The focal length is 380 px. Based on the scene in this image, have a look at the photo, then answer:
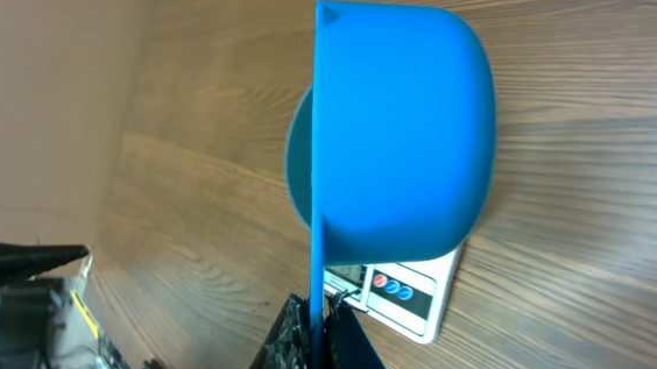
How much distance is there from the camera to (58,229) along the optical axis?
35.28 inches

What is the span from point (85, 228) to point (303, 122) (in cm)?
83.2

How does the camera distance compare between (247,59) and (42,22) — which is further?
(42,22)

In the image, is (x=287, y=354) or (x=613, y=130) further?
(x=613, y=130)

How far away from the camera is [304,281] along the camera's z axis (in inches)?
18.02

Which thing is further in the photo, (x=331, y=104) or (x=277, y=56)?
(x=277, y=56)

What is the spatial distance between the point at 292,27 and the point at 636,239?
48.3 cm

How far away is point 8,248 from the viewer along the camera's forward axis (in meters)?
0.25

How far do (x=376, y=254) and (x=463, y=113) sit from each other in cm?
4.3

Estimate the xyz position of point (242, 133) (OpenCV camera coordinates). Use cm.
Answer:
(-13.5, -8.1, 59.4)

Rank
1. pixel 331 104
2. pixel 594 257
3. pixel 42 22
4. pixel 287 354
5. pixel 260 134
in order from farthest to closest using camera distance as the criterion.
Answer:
pixel 42 22, pixel 260 134, pixel 594 257, pixel 331 104, pixel 287 354

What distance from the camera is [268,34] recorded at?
1.952ft

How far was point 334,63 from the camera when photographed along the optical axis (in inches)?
3.57

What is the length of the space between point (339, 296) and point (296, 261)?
0.295ft

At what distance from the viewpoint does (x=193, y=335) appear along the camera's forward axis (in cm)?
58.9

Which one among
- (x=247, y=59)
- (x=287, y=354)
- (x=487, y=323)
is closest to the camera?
(x=287, y=354)

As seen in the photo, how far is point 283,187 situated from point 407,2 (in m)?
0.27

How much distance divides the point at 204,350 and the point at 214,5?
0.62 meters

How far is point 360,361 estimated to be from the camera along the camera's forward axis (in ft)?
0.20

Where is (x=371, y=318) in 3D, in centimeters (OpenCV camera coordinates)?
(4.4, 13.8, 39.0)

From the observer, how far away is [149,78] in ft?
2.88

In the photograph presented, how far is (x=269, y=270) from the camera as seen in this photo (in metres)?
0.50

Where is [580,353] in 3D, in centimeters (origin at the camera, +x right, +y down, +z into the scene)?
(18.3, 12.3, 27.4)
